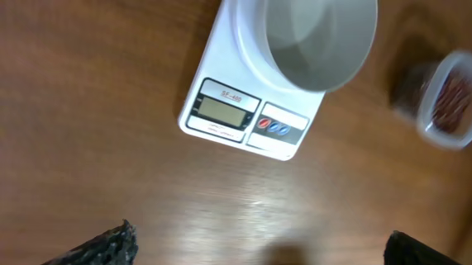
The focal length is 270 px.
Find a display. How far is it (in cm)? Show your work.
Pixel: (217, 111)
Edges: (201, 104), (242, 119)
Apparent size = √((242 - 201)² + (119 - 104)²) = 44 px
Physical size ≈ 4.7 cm
Depth = focal length · physical size / apparent size = 270 · 4.7 / 44 = 28.8 cm
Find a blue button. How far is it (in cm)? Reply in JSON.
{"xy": [274, 126], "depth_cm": 31.8}
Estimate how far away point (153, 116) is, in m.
0.27
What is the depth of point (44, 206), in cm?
25.2
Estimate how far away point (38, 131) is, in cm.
23.1
